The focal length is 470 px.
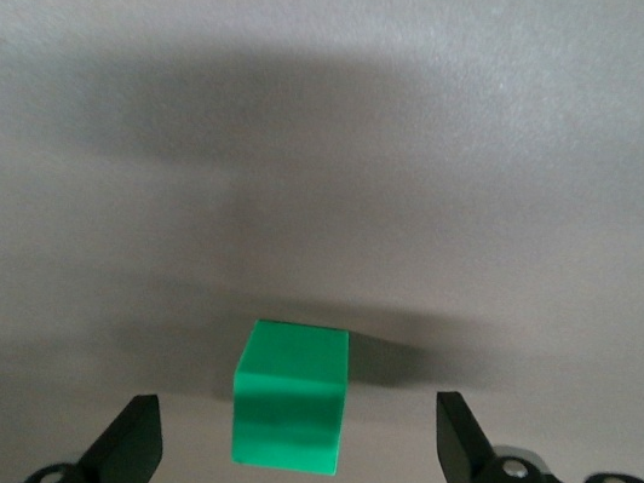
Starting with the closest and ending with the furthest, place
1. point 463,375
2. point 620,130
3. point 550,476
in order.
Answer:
point 550,476
point 620,130
point 463,375

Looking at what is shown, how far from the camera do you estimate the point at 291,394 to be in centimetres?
14.8

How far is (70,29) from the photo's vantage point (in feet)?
0.49

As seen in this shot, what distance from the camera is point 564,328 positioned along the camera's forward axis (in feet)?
0.57

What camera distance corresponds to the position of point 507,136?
5.99 inches

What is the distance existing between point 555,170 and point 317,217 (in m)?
0.08

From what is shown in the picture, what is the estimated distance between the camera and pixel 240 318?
18.0 centimetres

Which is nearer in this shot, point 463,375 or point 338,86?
point 338,86

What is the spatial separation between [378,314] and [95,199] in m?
0.11

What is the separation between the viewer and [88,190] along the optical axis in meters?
0.17

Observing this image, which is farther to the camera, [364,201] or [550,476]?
[364,201]

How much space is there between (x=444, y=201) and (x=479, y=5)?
0.204 ft

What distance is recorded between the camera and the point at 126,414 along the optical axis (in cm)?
13.5

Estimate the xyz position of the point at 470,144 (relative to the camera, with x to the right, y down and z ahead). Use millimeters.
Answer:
(49, -32, 154)

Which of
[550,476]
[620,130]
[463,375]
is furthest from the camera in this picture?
[463,375]

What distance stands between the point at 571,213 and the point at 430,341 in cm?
6.8

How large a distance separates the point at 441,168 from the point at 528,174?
0.097ft

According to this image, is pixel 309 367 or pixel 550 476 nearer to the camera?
pixel 550 476

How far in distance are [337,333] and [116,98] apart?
0.371 feet

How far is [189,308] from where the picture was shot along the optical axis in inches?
7.08

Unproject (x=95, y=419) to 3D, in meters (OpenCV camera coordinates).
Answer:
(-0.096, 0.075, 0.199)

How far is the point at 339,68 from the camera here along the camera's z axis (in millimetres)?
149

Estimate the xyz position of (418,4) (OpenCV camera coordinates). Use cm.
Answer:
(3.0, -7.3, 14.1)
